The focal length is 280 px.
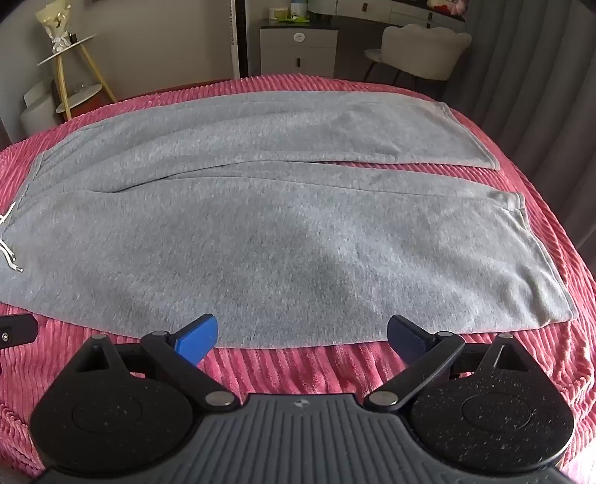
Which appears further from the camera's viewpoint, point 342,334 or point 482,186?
point 482,186

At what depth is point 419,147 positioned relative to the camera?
0.412 metres

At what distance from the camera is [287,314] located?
9.95 inches

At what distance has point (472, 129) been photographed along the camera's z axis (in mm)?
497

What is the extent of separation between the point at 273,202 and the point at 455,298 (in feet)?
0.775

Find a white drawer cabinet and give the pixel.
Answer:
[298,48]

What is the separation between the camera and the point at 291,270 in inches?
10.90

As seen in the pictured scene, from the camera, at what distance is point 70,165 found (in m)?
0.411

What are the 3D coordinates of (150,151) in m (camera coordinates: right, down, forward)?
(-0.232, -0.152, 0.358)

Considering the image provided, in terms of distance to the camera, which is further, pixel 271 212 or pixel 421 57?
pixel 421 57

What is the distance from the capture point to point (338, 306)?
0.258 m

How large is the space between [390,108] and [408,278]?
0.382m

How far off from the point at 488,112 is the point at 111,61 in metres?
2.429

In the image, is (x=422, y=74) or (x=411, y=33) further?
(x=422, y=74)

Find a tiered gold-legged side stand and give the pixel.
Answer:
(63,82)

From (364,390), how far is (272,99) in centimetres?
50.0

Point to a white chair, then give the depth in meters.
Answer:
(421,48), 1.025 meters

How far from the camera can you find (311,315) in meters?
0.253

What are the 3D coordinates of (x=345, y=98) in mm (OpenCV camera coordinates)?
(87, -309, 497)

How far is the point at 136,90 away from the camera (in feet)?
5.055

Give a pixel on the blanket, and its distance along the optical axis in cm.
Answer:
(298,365), 23.3 cm
